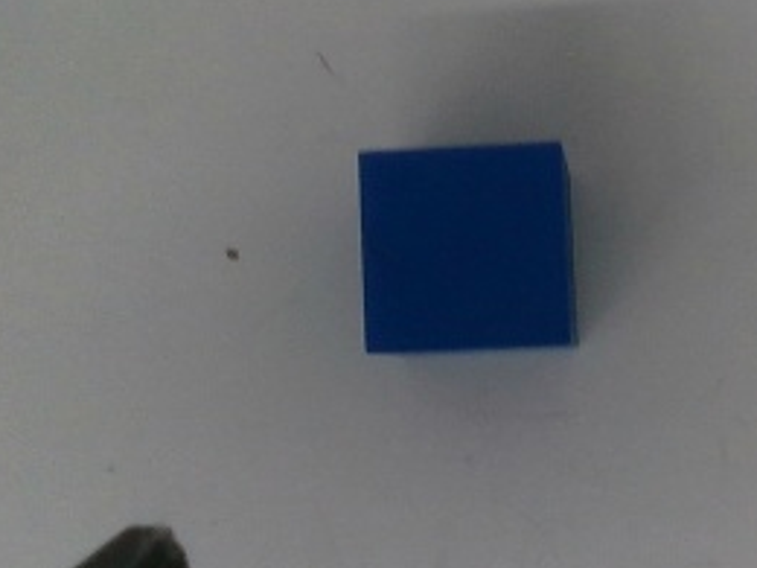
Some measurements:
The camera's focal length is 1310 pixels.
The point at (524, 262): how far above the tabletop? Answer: Its height is 0.053 m.
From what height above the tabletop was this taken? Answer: It's 0.361 m up.
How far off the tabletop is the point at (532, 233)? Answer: It's 0.053 m up.
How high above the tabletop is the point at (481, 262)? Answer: It's 0.053 m up.
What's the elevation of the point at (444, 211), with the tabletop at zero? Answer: Its height is 0.053 m.
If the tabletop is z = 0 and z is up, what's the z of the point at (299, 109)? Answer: Its height is 0.000 m.
